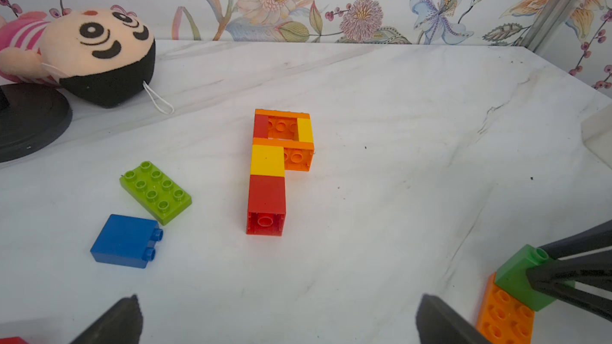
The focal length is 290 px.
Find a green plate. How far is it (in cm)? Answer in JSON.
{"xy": [155, 192], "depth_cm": 25.8}
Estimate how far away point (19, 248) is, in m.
0.22
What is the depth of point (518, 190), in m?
0.33
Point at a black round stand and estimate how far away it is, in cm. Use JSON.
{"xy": [1, 123], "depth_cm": 28.6}
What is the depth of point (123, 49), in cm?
31.1
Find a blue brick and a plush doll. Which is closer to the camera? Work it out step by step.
Blue brick: pixel (126, 241), depth ~ 22.0 cm
Plush doll: pixel (87, 50), depth ~ 28.8 cm
Comparison: 22.0 < 28.8
Answer: blue brick
